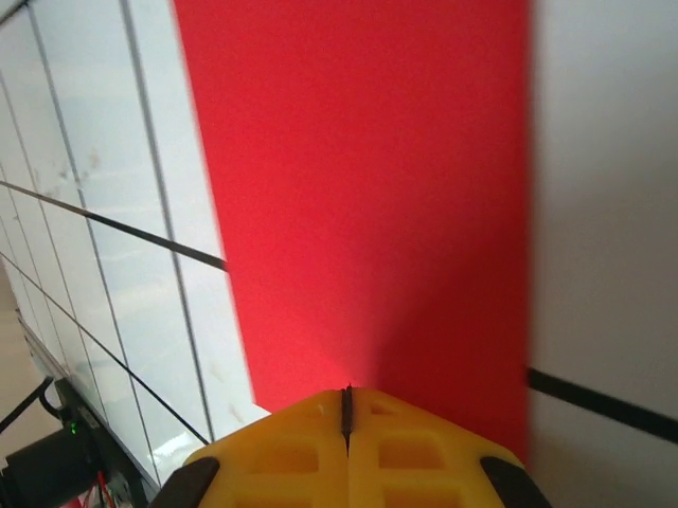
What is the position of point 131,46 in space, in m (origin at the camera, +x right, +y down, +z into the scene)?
(-0.067, -0.069, 0.135)

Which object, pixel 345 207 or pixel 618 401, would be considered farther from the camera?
pixel 345 207

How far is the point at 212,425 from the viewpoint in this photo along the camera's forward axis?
186 mm

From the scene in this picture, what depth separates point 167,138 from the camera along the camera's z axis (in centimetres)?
13.7

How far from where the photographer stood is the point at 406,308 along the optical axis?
0.087 m

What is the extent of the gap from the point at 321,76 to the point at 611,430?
8.2cm

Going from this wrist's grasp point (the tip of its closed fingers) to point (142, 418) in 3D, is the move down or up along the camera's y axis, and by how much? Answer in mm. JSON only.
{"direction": "down", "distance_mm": 71}

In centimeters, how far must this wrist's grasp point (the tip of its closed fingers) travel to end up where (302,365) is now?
3.1

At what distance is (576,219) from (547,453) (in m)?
0.043

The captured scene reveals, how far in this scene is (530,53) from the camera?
2.28 inches

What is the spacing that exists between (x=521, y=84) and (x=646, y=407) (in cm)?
5.1

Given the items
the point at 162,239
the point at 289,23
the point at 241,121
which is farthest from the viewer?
the point at 162,239

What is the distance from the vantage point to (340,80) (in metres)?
0.082

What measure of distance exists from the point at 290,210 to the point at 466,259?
0.047 metres

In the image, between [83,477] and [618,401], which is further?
[83,477]

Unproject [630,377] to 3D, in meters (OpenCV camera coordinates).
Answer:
(0.043, 0.018, 0.061)

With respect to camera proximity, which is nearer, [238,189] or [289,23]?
[289,23]

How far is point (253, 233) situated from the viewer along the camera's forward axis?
0.118 m

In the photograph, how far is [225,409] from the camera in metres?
0.170

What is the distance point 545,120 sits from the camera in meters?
0.059

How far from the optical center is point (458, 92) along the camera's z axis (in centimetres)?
6.7

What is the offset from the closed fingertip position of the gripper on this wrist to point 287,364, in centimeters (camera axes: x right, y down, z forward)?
(-1.7, -0.2, 3.3)

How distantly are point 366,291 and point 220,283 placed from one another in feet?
0.215

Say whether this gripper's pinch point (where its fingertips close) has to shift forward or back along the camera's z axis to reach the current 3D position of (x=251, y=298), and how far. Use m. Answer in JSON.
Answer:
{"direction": "forward", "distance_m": 0.037}

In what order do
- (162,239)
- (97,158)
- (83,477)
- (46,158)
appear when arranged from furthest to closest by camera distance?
(83,477)
(46,158)
(97,158)
(162,239)

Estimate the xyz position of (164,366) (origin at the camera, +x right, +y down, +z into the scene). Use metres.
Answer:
(-0.086, 0.054, 0.207)

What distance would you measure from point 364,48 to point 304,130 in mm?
23
